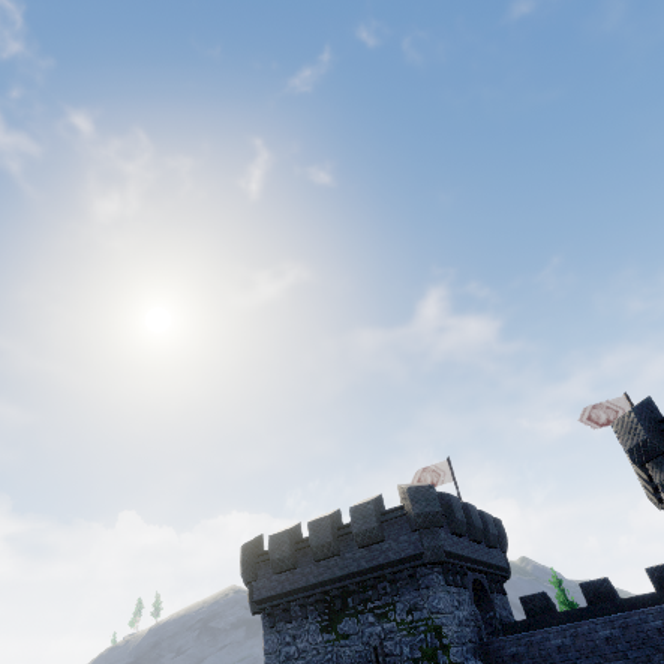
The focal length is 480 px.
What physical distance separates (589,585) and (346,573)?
38.7 ft

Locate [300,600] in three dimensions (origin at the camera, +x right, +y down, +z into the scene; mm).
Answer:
(-1575, 13024, 23647)

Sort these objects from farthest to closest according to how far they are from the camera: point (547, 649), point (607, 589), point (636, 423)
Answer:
point (607, 589) > point (547, 649) > point (636, 423)

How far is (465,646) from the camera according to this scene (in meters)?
20.3

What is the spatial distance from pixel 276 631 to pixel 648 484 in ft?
61.3

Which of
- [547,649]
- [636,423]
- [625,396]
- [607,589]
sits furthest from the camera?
[625,396]

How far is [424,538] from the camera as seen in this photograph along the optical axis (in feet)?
70.1

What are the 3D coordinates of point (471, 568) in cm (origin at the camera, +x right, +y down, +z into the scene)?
(674, 1157, 2392)

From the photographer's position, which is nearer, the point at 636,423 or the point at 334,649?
the point at 636,423

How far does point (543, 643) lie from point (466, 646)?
10.2ft

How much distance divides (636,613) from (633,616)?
6.5 inches

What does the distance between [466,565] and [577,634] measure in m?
5.01

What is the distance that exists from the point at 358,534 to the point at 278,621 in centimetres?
643

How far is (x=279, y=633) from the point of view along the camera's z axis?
940 inches

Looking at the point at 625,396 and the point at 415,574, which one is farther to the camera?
the point at 625,396

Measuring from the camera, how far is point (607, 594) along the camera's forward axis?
2326 cm

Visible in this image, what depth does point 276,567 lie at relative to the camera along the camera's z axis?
24566mm

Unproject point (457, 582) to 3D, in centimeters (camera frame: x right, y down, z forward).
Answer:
(564, 1135, 2222)

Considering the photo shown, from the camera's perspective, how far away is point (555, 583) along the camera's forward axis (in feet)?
99.1

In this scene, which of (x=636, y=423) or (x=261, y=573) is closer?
(x=636, y=423)

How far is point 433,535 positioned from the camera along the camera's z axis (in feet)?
70.6

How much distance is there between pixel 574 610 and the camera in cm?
2317

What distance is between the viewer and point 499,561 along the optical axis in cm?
2779
